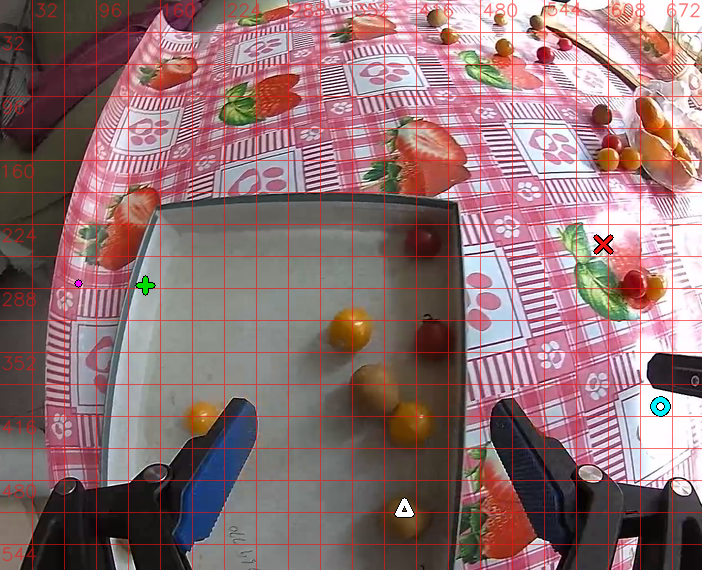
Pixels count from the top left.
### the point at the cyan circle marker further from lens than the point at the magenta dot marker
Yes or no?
No

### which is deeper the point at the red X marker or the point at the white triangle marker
The point at the red X marker

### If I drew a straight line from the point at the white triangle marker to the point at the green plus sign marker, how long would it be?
21.7 centimeters

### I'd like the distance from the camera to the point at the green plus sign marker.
21.6 centimeters

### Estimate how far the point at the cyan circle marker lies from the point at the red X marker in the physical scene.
13.2 centimeters

